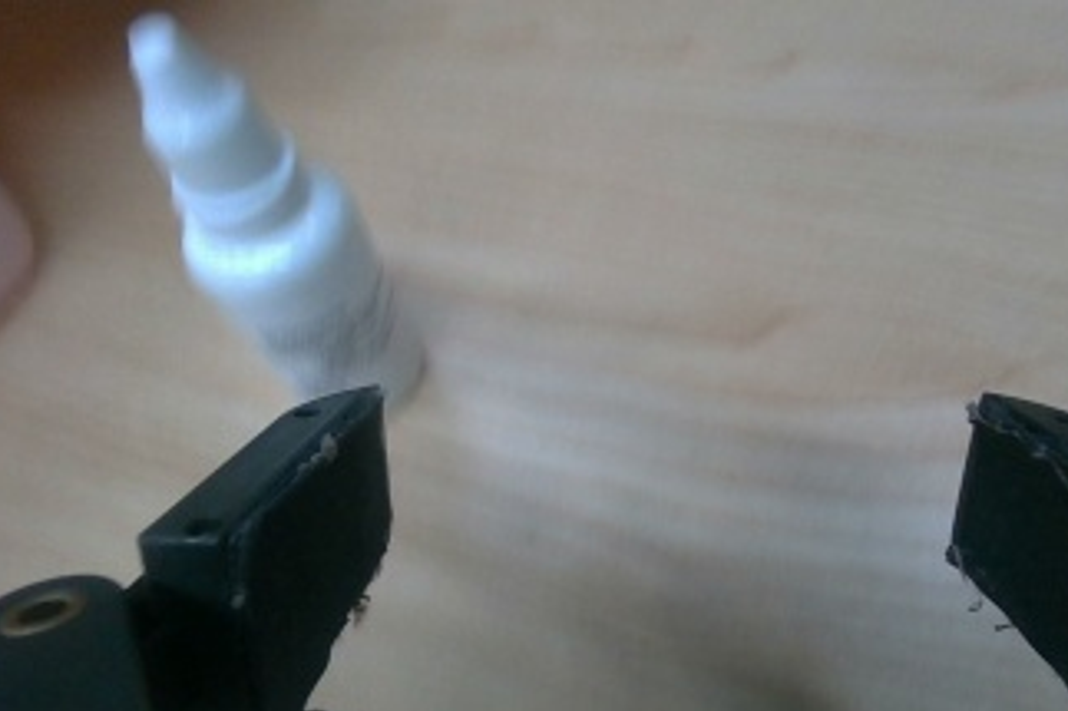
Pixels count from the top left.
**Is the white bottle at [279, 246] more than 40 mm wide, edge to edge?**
nope

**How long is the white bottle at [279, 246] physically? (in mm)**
73 mm

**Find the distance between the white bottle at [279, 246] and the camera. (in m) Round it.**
0.12 m

